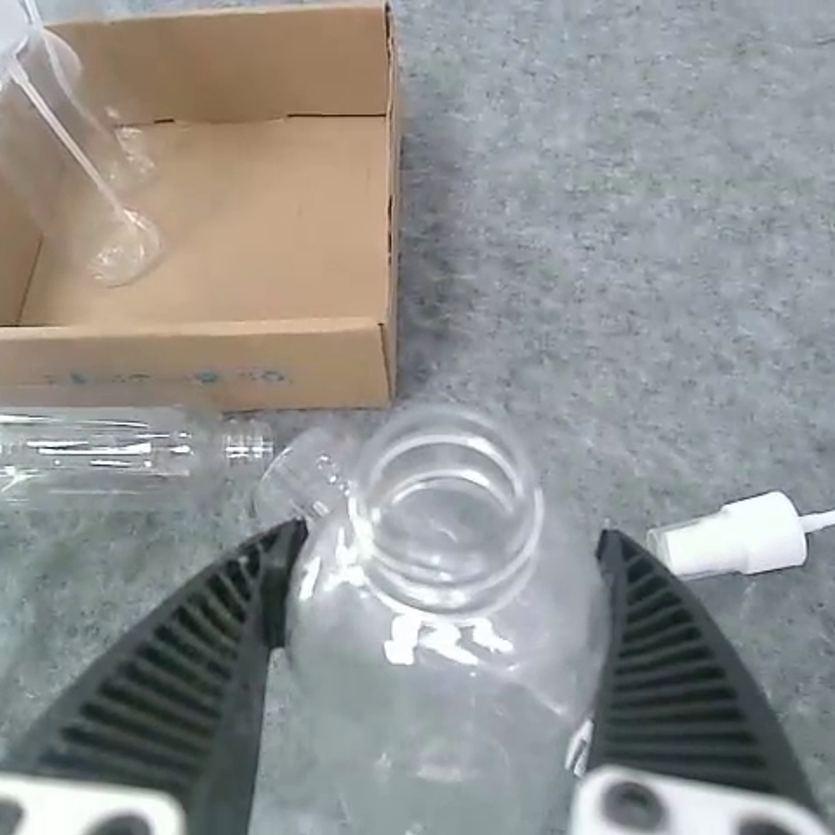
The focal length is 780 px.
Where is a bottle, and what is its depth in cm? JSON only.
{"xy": [449, 630], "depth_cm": 10.7}
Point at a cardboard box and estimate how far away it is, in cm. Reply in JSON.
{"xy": [263, 108], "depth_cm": 37.2}
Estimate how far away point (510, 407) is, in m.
0.30
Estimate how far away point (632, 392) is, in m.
0.30
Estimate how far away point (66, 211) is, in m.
0.31
